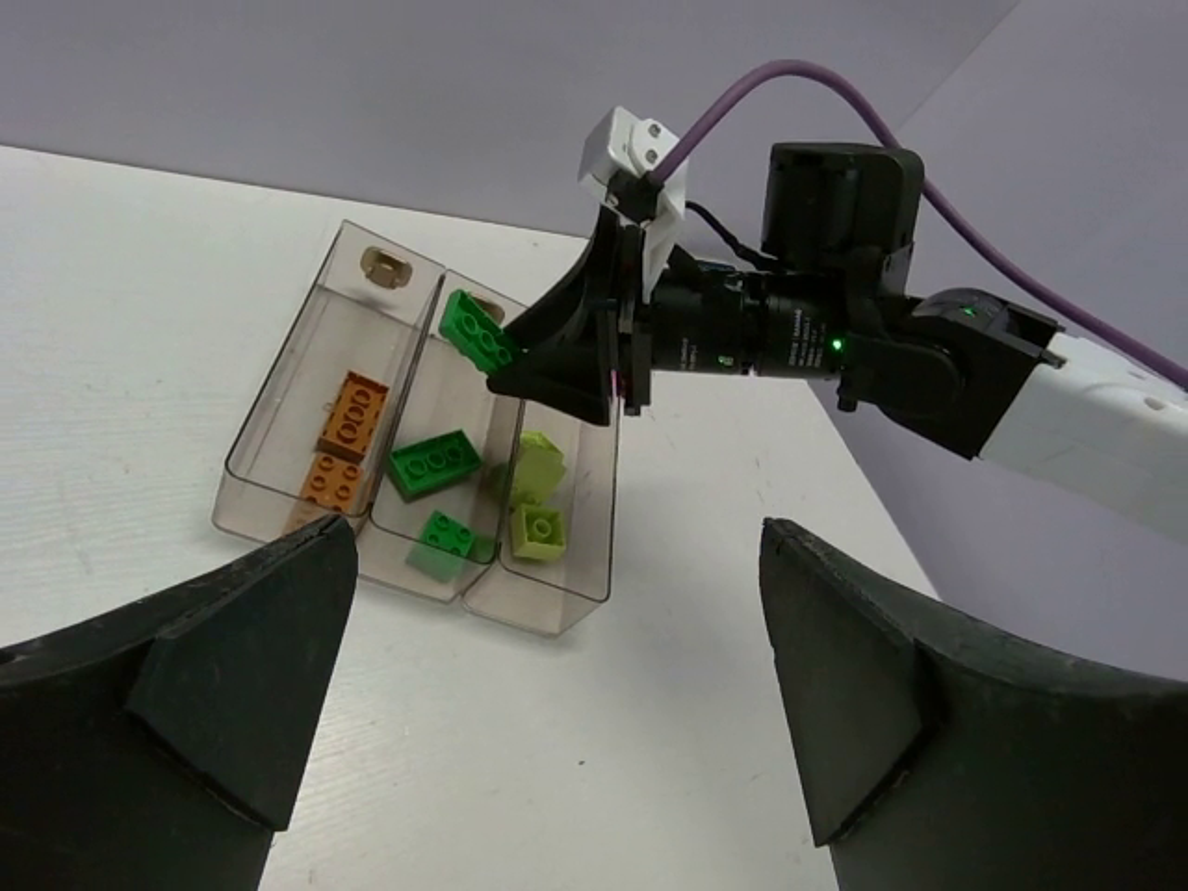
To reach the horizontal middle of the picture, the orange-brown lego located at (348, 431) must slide right.
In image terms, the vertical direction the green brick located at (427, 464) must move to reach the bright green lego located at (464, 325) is up.
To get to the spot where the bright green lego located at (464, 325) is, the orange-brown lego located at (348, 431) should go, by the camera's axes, 9cm right, 6cm up and 6cm back.
